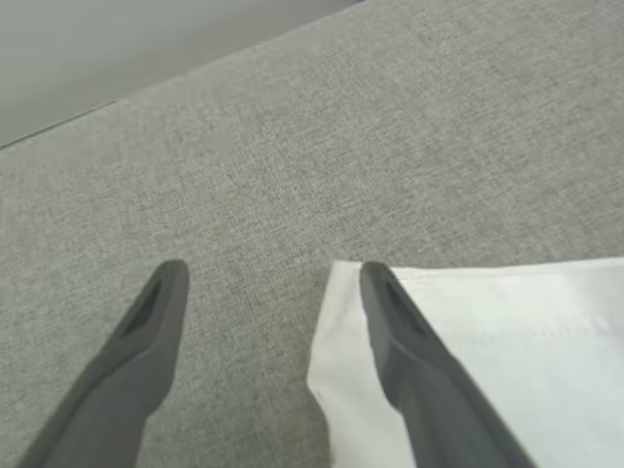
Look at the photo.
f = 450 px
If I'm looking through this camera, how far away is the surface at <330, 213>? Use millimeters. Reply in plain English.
Looks like 147 millimetres.
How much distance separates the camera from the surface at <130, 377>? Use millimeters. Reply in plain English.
Close to 75 millimetres.
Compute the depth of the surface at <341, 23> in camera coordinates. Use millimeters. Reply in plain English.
Close to 187 millimetres.
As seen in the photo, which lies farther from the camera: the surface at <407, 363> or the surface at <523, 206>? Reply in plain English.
The surface at <523, 206>, I'd say.
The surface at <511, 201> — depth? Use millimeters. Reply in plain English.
Depth: 142 millimetres.
